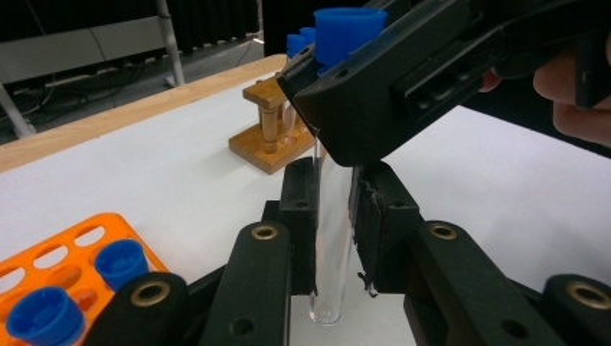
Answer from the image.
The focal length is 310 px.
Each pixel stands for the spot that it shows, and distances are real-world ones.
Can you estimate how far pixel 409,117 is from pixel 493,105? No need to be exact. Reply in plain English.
My estimate is 30 inches.
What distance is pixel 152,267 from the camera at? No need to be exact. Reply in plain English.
I'd say 7 inches.
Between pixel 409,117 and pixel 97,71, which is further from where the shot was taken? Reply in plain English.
Pixel 97,71 is more distant.
